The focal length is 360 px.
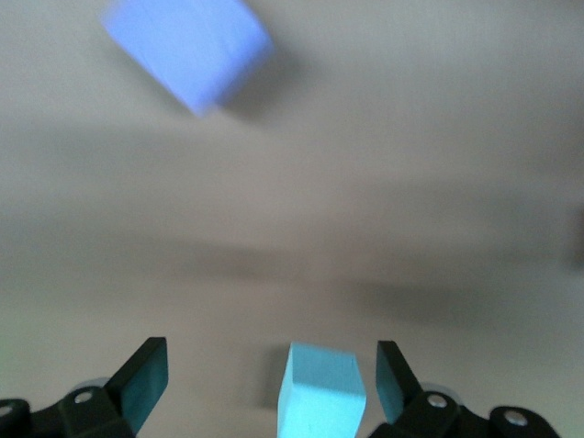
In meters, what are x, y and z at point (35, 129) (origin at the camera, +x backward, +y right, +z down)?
(-0.261, -0.188, -0.065)

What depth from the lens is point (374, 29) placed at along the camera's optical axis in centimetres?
23.2

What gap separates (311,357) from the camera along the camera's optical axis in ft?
0.695

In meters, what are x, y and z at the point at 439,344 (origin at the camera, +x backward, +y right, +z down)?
(-0.308, 0.129, 0.110)

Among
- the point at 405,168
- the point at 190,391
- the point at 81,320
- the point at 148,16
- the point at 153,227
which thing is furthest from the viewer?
the point at 190,391

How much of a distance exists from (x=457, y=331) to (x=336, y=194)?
6.43 inches

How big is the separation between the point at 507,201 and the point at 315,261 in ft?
0.501

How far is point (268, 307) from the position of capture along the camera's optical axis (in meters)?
0.301

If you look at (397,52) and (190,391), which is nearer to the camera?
(397,52)

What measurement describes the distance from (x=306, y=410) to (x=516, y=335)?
21.9 centimetres

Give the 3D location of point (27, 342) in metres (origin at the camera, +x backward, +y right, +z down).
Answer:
(-0.323, -0.242, 0.112)

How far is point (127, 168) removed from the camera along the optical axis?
0.268m

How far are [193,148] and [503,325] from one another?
0.294 metres

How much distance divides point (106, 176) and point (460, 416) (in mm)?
270

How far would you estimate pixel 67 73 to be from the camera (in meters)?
0.247

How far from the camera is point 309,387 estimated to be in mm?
187

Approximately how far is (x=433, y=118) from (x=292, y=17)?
11.7cm

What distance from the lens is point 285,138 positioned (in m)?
0.256

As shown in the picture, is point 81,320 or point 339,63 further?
point 81,320

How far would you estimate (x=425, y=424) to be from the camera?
0.092 metres

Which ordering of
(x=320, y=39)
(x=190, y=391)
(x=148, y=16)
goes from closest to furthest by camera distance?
(x=148, y=16)
(x=320, y=39)
(x=190, y=391)

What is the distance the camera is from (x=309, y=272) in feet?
0.949
